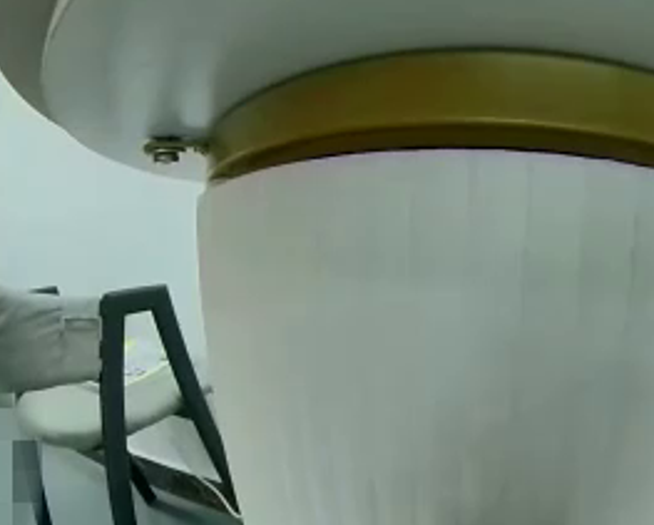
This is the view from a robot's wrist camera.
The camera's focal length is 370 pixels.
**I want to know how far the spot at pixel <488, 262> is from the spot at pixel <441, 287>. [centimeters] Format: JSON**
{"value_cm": 1.4}

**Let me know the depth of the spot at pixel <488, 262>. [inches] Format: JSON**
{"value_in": 3.6}

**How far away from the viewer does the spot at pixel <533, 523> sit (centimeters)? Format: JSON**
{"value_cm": 8.0}

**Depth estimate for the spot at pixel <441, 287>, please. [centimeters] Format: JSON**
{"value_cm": 9.8}

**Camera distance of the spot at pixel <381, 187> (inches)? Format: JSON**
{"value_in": 4.3}

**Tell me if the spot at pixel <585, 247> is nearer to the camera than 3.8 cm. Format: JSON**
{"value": false}

